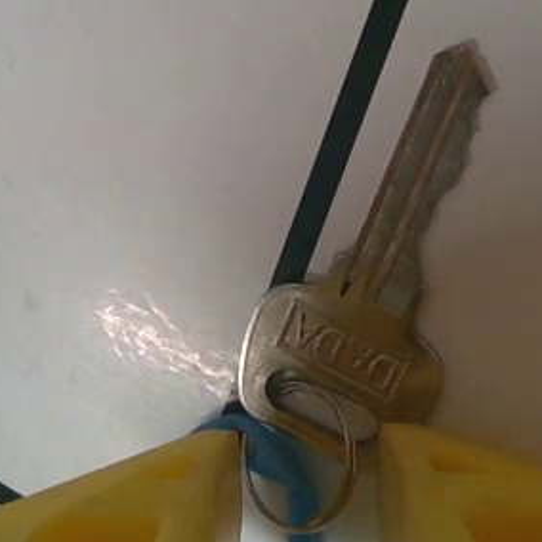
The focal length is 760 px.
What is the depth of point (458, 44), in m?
0.086
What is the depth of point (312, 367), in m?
0.095
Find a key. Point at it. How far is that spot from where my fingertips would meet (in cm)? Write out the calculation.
Where the fingertips would meet: pixel (308, 467), depth: about 9.3 cm
Key: pixel (336, 333), depth: about 9.4 cm
Forward = object depth - fingertip depth = 9.4 - 9.3 = 0.1 cm
Right of the fingertips: about 0.4 cm
Down from the fingertips: about -1.7 cm
Distance = sqrt(forward^2 + right^2 + down^2) = sqrt(0.1^2 + 0.4^2 + (-1.7)^2) = 1.7 cm
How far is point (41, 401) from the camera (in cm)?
11.3
